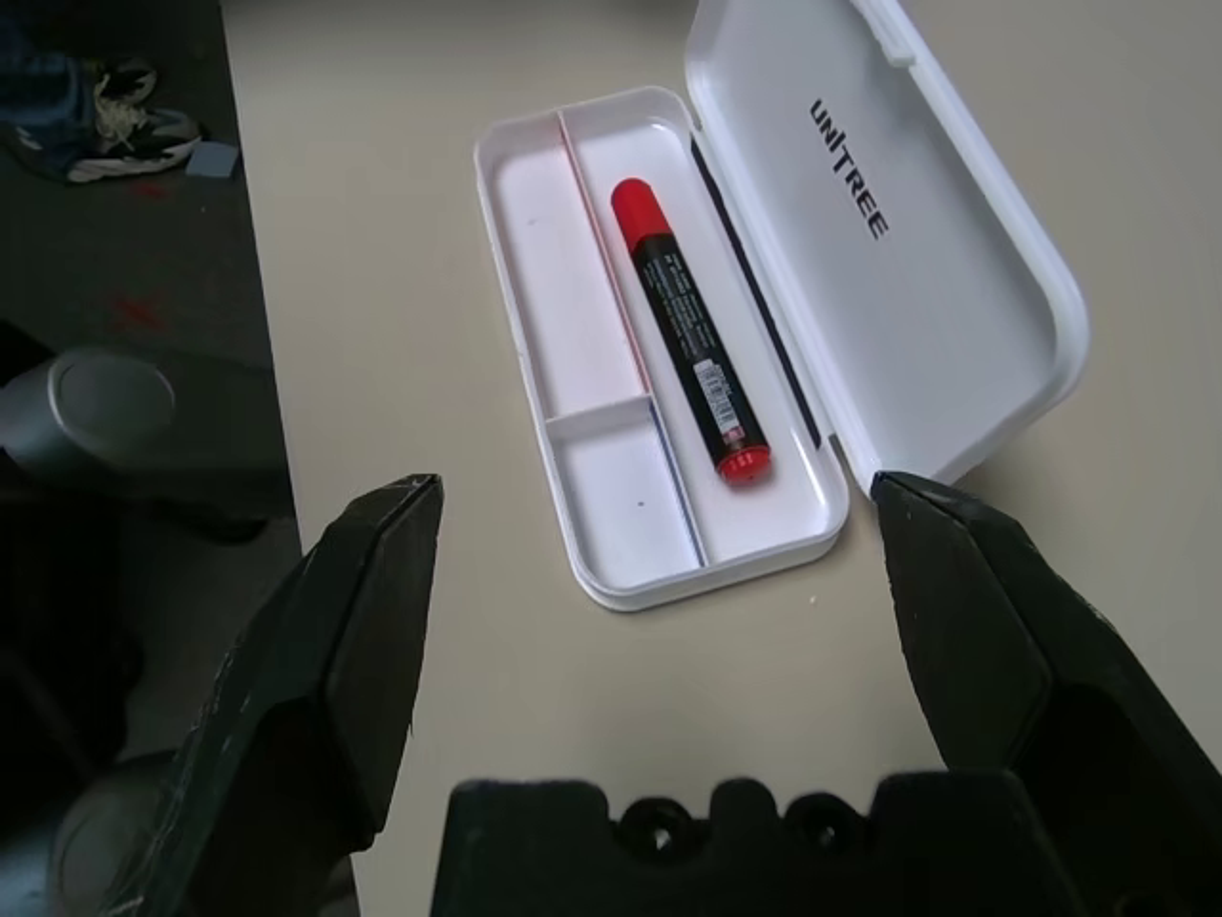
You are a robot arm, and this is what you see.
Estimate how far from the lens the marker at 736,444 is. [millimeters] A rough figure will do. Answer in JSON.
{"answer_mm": 235}
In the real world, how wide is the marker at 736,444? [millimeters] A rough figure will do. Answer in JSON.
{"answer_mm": 17}
